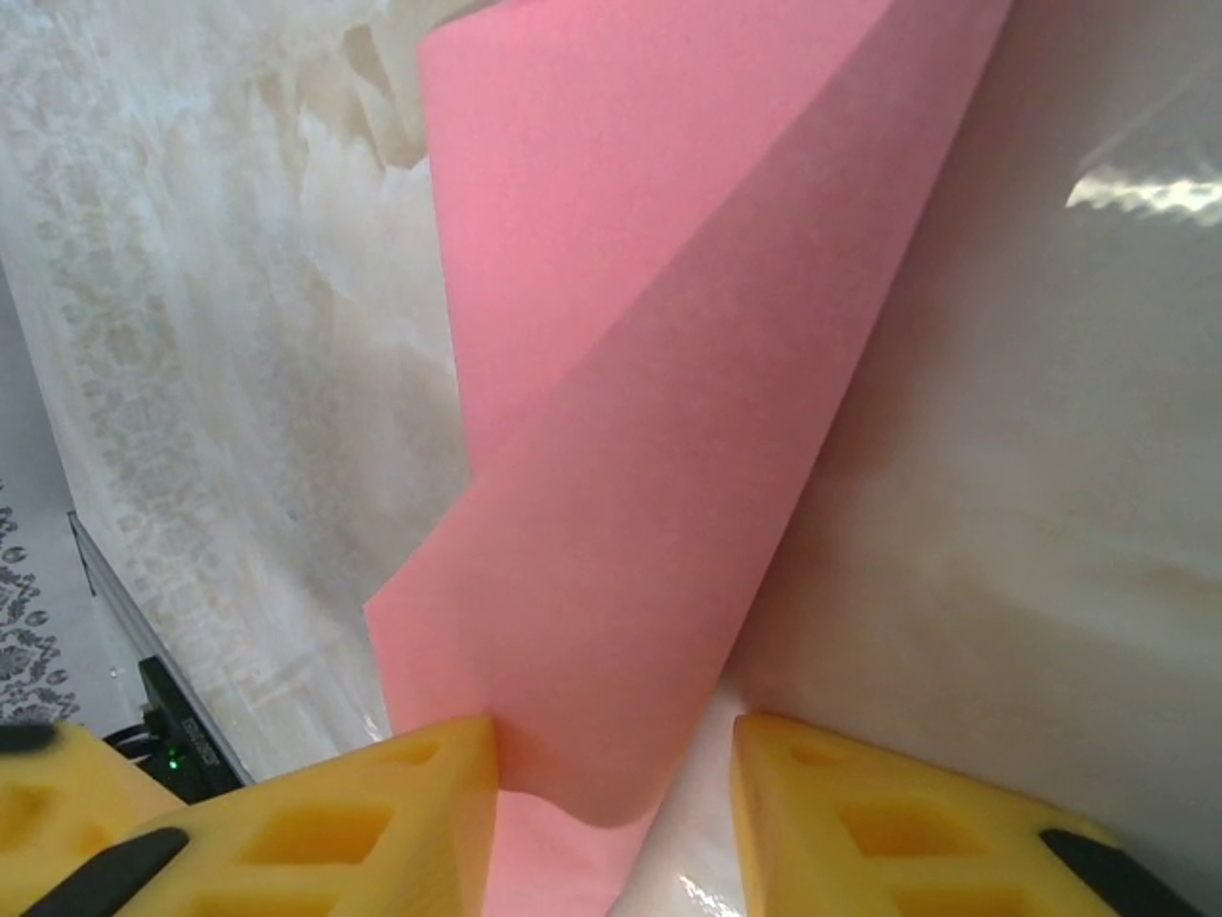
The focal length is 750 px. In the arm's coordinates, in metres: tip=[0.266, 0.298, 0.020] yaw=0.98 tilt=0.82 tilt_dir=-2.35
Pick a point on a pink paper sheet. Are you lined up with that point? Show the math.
Pink paper sheet: pixel (684, 182)
Spot straight below the gripper: (626, 744)
Offset right in the picture: about 0.004 m
Offset up in the picture: about 0.066 m
Picture right, in the arm's axes = (cos(yaw), sin(yaw)) = (cos(0.98), sin(0.98)) = (0.557, 0.830)
Picture up, in the arm's axes = (-sin(yaw), cos(yaw)) = (-0.830, 0.557)
Move = offset right * picture right + offset up * picture up = 0.004 * (0.557, 0.830) + 0.066 * (-0.830, 0.557) = (-0.053, 0.040) m
Target = tip + move = (0.266, 0.298) + (-0.053, 0.040) = (0.213, 0.338) m
Distance to move = sqrt((-0.053)^2 + 0.040^2) = 0.066 m
Lined up (within 0.02 m)? 0.066 >= 0.02, so no
